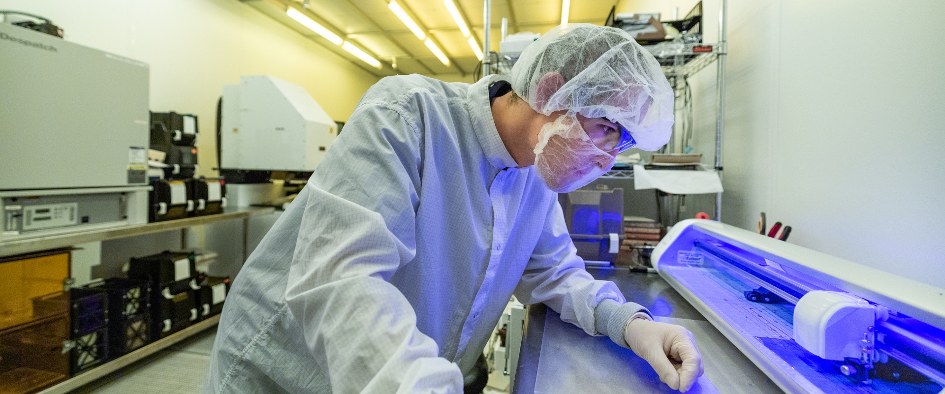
Longest side of the stacked black crate located at 175,165 — how long? Answer in meters.
That's around 0.41 m.
0.9 m wide hole, the white lab instrument located at 271,128 pass or not
yes
Quick one: the white lab instrument located at 271,128 or the black plastic crate located at 127,314, which is farther out from the camera?
The white lab instrument is further away.
